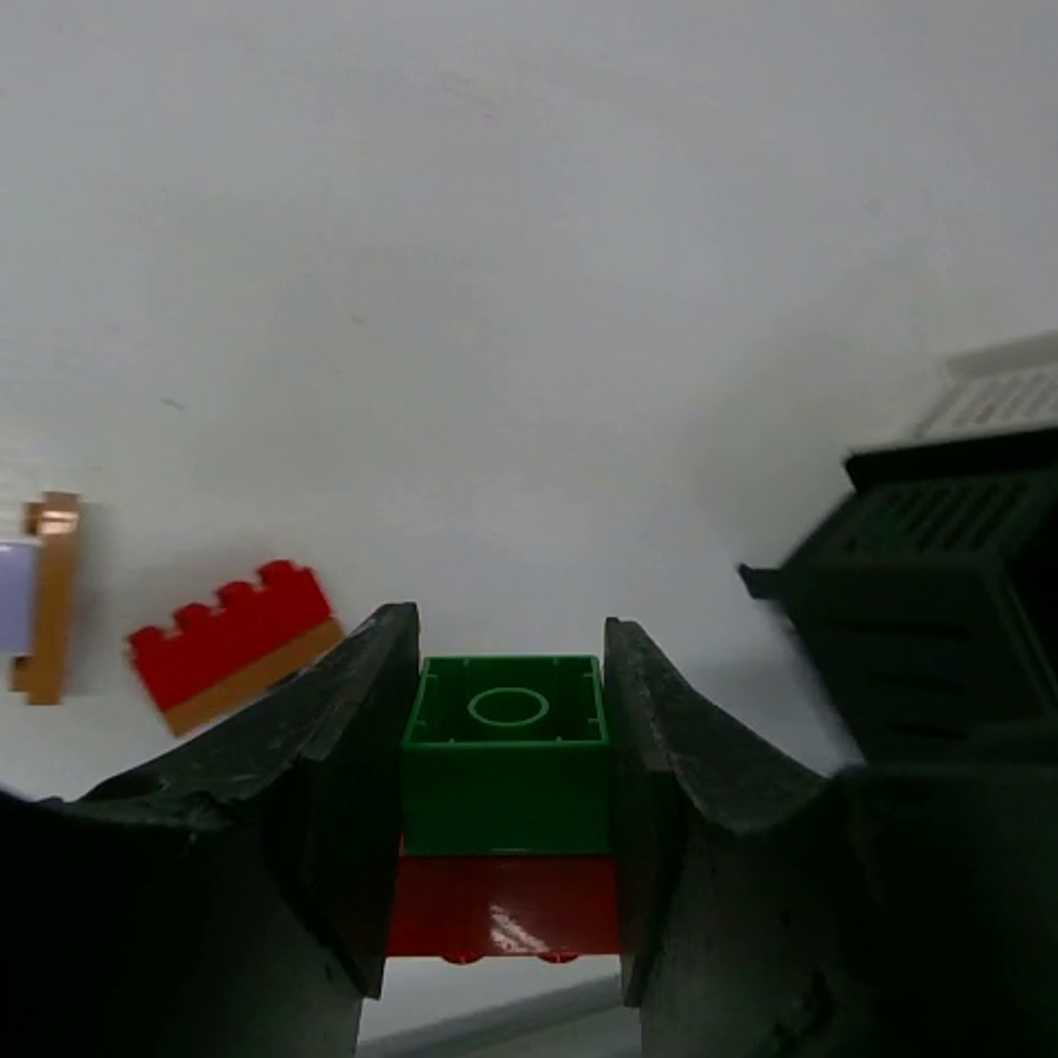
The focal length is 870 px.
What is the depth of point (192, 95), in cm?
30.8
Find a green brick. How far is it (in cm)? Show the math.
Location: (508, 732)
Edges: (505, 657), (505, 851)
Apparent size = 851 - 657 = 194 px
Physical size ≈ 3.2 cm
Depth = focal length * physical size / apparent size = 870 * 3.2 / 194 = 14.4 cm
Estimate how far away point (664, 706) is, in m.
0.099
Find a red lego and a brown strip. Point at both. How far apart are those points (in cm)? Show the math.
Red lego: pixel (239, 644), depth ≈ 28.1 cm
Brown strip: pixel (232, 688), depth ≈ 28.0 cm
Difference across the image ≈ 1.4 cm
Depth difference = 28.1 - 28.0 = 0.1 cm
Straight-line distance = sqrt(difference across the image^2 + depth difference^2) = sqrt(1.4^2 + 0.1^2) = 1.4 cm
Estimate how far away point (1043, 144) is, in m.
0.600
